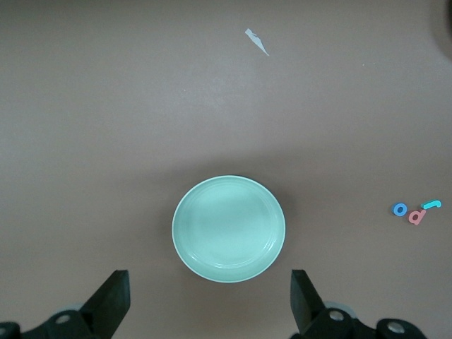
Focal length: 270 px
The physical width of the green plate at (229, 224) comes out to 197mm.
